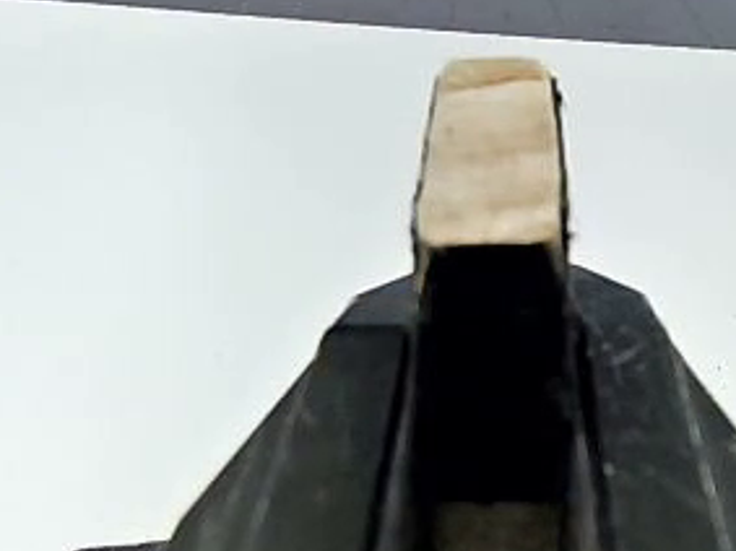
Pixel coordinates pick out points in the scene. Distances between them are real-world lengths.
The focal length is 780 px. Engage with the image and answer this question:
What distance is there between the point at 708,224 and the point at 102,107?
275 millimetres

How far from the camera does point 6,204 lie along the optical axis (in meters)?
0.329

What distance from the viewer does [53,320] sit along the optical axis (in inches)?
11.04

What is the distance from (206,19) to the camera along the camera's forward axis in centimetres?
45.6

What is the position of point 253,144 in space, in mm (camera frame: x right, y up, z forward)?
(-49, 58, 363)

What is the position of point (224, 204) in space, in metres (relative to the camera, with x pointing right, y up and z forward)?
(-0.055, 0.029, 0.329)

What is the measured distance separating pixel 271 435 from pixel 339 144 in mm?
302

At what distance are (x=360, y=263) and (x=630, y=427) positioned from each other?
23.8 cm

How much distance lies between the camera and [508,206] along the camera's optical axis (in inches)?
2.48

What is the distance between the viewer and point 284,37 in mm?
444

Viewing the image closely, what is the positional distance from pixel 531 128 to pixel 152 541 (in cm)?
17.2

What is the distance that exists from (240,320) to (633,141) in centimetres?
20.9

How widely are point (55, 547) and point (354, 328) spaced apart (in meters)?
0.168

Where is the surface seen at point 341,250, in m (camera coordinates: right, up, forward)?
(-0.009, 0.010, 0.306)

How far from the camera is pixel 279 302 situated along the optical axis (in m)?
0.285

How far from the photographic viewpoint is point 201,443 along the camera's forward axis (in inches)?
9.45

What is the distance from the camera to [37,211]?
1.070 ft

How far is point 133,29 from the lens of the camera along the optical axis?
445 mm
